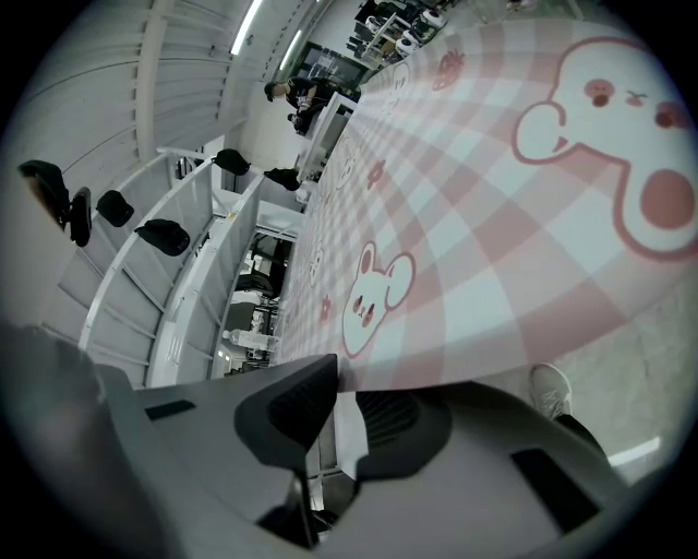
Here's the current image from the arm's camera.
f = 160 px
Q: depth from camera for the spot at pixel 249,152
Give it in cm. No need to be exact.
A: I'd estimate 335 cm.
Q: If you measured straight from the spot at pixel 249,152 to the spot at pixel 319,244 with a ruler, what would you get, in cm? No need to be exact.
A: They're about 515 cm apart.
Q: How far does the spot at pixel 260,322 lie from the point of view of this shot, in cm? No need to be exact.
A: It's 124 cm away.
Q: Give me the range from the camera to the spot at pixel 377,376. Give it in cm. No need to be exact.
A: Estimated at 10 cm.
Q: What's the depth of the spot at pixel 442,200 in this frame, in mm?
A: I'd say 72 mm.
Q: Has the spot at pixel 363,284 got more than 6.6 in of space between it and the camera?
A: no
